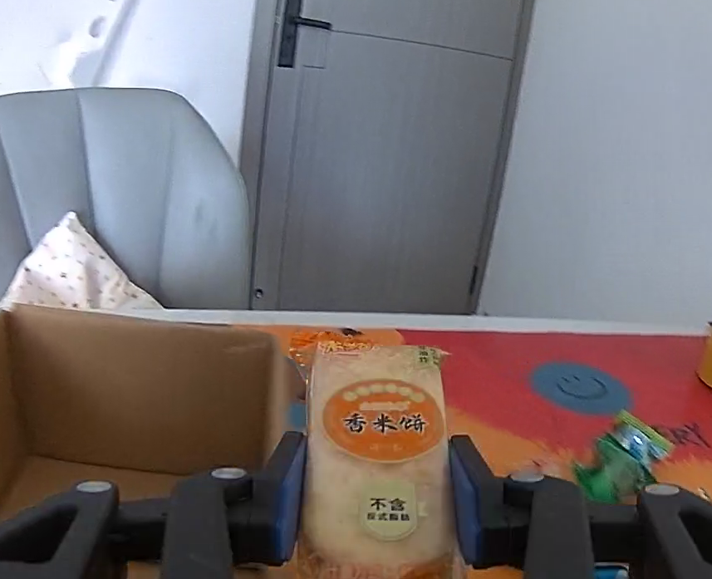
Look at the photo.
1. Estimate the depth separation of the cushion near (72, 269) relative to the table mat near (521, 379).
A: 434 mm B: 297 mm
B
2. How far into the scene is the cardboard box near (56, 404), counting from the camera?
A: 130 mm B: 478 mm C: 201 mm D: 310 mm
D
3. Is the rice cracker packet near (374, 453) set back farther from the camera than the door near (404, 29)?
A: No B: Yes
A
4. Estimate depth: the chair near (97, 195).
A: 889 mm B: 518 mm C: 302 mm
A
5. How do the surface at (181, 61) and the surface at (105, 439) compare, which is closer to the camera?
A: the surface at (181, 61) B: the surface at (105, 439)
B
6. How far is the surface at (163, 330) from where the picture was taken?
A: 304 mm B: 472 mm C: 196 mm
A
